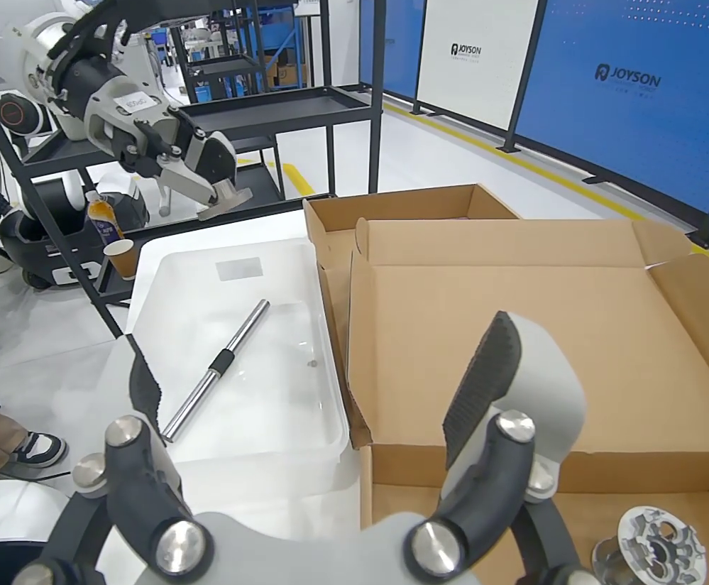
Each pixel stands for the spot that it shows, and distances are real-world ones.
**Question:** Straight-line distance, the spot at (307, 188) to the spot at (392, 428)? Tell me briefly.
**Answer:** roughly 1865 mm

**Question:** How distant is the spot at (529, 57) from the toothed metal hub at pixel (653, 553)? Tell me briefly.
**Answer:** It comes to 2436 mm.

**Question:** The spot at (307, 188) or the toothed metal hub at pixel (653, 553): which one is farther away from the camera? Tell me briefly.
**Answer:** The spot at (307, 188) is the farther one.

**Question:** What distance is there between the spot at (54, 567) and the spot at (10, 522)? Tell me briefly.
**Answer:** Looks like 684 mm.

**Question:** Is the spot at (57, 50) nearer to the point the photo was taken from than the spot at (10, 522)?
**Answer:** Yes.

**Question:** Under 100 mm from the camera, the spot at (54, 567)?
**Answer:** Yes.

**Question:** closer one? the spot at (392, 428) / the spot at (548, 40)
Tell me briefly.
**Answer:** Closer: the spot at (392, 428)

